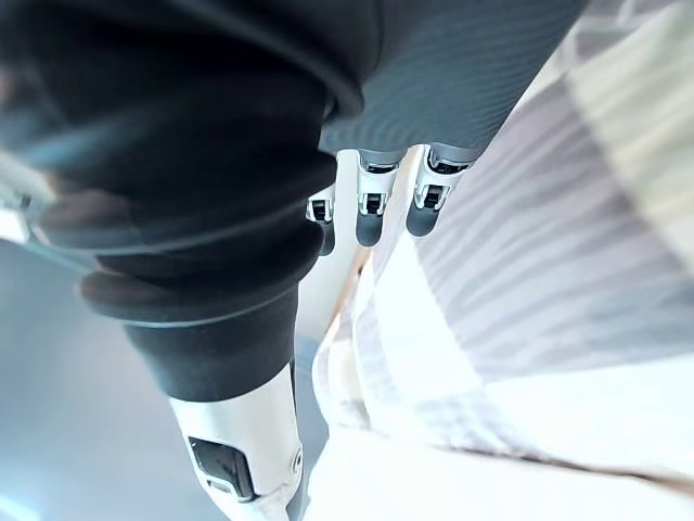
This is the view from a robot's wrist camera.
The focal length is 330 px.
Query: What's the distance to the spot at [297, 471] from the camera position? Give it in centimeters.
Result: 9.9 centimeters
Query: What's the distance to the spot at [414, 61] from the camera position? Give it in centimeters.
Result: 6.4 centimeters
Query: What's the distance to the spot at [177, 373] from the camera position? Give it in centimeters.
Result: 6.9 centimeters
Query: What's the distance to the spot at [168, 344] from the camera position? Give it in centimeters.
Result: 6.5 centimeters
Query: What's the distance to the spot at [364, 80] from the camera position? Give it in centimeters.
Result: 6.3 centimeters
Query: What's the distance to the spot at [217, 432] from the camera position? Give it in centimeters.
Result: 7.6 centimeters
